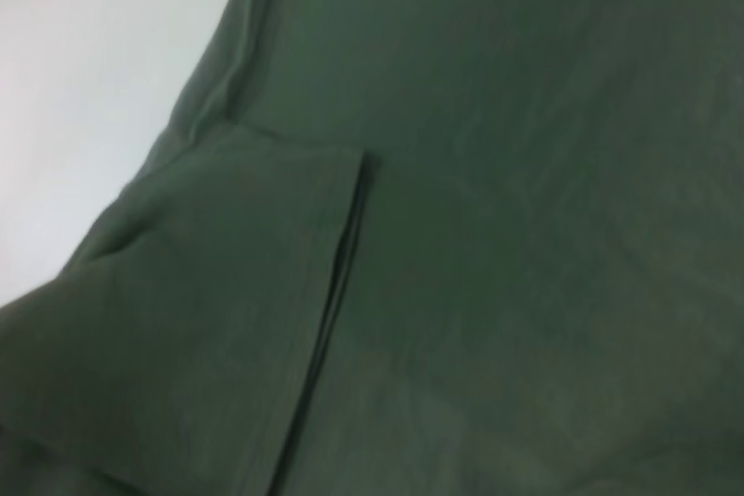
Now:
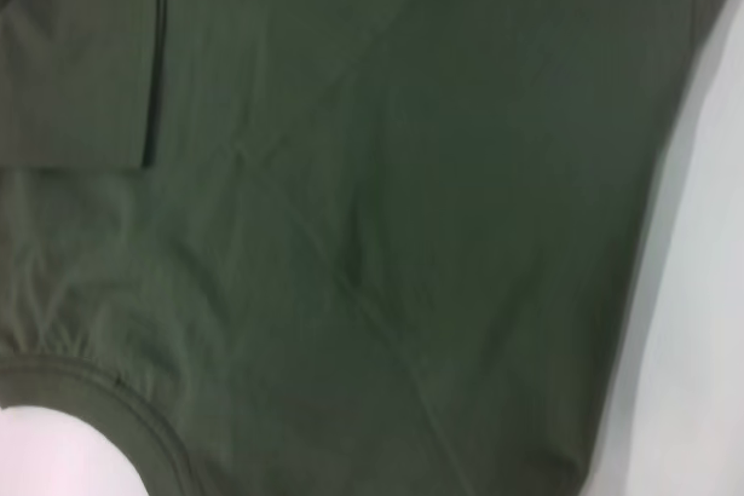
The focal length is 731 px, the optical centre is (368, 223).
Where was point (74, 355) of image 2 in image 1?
out of view
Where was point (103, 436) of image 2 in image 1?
out of view
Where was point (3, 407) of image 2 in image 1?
out of view
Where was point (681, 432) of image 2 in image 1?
out of view
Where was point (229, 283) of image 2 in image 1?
out of view
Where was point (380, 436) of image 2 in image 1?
out of view
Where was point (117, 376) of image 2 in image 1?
out of view
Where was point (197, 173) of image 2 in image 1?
out of view
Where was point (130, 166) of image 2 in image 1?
out of view
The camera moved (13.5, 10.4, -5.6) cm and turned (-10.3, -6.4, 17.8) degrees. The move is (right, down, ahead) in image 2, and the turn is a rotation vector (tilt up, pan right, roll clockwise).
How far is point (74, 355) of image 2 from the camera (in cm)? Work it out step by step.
In image 1: out of view, so can't triangulate
Depth by eye ≈ 38.2 cm
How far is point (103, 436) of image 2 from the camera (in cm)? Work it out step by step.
In image 1: out of view, so can't triangulate
Depth by eye ≈ 36.3 cm
